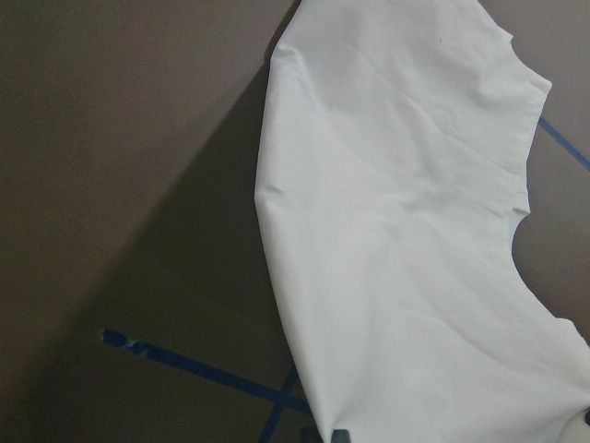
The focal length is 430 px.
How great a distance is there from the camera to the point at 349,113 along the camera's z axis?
38.4 cm

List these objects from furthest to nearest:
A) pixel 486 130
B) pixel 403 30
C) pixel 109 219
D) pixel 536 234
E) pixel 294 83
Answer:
pixel 536 234 → pixel 486 130 → pixel 403 30 → pixel 294 83 → pixel 109 219

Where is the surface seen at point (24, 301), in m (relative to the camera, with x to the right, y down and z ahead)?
(-0.187, 0.053, 0.295)

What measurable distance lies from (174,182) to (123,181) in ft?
0.122

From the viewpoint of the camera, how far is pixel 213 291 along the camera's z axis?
1.134 ft

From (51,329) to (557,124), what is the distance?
1.872 ft

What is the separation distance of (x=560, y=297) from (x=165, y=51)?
51.2 cm

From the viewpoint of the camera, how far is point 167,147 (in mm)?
332

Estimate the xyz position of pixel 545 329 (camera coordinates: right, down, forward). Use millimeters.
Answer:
(262, 110, 449)

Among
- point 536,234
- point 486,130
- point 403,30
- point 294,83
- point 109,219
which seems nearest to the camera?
point 109,219

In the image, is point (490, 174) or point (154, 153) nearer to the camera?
point (154, 153)

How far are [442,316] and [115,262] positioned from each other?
0.945 ft

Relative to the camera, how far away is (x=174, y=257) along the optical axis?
1.096 feet

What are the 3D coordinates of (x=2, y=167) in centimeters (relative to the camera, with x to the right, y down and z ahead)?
(-19.7, -3.8, 28.7)

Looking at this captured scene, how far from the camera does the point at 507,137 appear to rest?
471 mm

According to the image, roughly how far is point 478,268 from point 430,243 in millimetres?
67

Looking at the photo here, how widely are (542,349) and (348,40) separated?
364 millimetres

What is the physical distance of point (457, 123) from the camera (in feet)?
1.445

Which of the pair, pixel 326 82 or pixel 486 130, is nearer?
pixel 326 82

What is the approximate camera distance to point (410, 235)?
40.3cm

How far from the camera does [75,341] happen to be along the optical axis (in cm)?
30.7

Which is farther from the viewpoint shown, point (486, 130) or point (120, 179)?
point (486, 130)

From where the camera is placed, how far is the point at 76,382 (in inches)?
12.11
